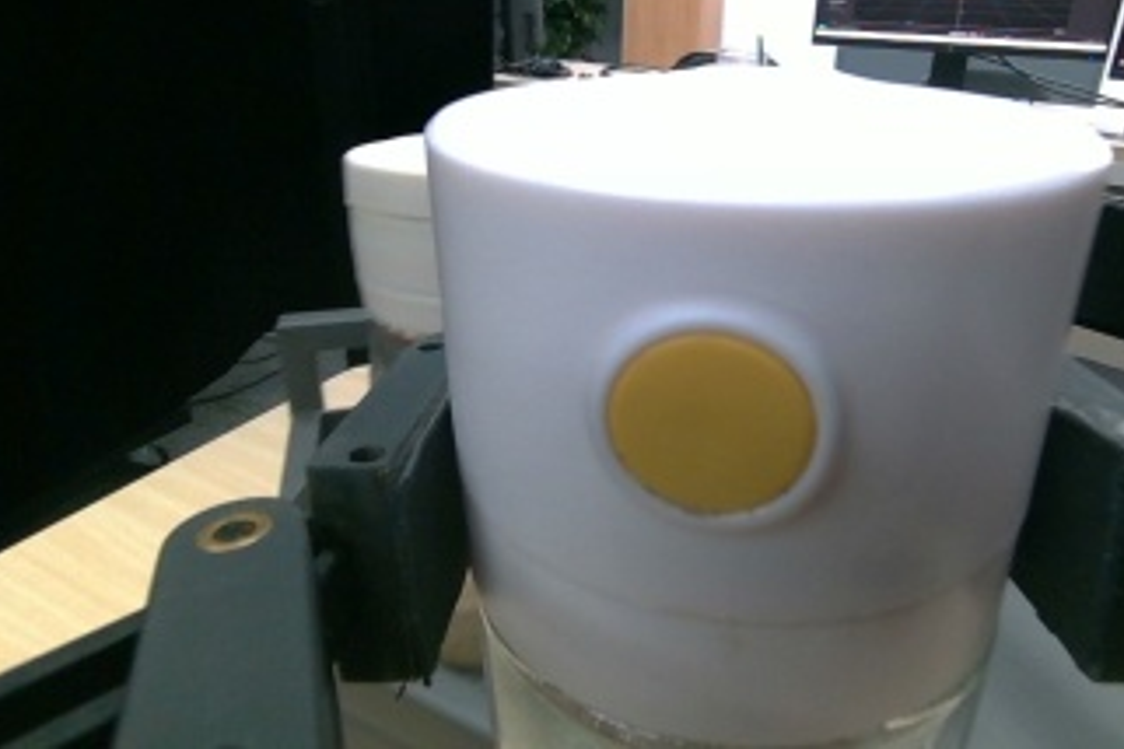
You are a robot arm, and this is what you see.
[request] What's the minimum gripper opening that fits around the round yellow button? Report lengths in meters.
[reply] 0.016
